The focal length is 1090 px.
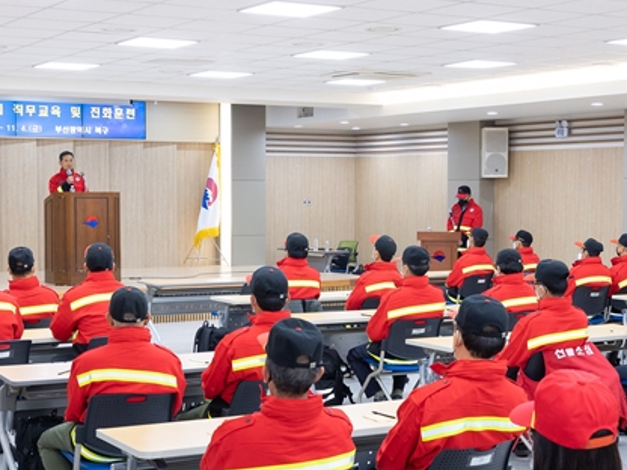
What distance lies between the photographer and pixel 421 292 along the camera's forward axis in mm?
8038

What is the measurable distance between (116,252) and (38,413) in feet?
28.3

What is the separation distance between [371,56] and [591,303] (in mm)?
3782

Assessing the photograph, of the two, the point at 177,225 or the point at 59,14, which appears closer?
the point at 59,14

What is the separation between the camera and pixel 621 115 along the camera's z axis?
16369 mm

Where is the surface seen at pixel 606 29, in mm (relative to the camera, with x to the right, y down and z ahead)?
(2737, -1919, 10170)

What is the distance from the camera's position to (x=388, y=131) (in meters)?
21.7

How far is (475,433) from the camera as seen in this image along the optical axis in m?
3.96

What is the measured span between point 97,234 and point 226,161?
3.81 meters

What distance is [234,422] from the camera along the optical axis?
3462 millimetres

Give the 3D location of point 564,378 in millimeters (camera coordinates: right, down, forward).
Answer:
(544, 312, 2333)

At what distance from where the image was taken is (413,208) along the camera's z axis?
21064mm

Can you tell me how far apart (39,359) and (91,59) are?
6.26 metres

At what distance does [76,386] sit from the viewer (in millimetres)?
4847

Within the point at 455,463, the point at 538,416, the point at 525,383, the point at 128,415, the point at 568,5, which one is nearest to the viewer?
the point at 538,416

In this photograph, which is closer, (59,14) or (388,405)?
(388,405)

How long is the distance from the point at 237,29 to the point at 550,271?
5109 mm

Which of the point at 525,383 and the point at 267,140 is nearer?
the point at 525,383

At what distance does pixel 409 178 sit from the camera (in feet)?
69.5

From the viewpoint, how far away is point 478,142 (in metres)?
18.4

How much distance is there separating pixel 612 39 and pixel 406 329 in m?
4.60

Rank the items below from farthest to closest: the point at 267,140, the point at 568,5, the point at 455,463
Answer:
the point at 267,140, the point at 568,5, the point at 455,463

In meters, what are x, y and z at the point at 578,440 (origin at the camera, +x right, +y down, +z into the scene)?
(0.55, 0.43, 2.23)
